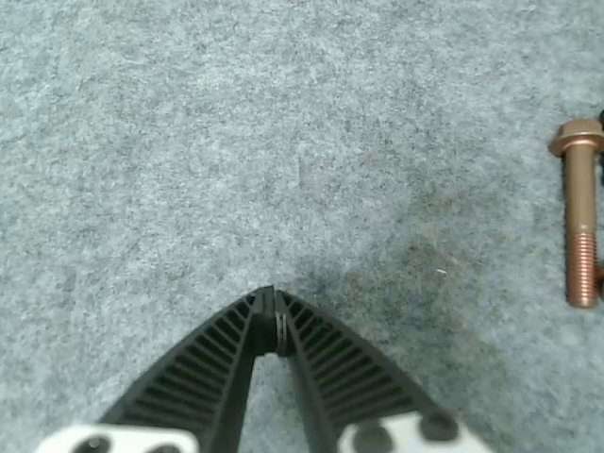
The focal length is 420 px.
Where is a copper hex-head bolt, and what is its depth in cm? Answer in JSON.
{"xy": [578, 142], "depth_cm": 17.3}
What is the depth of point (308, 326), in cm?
11.1
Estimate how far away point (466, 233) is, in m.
0.173
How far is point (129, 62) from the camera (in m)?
0.214
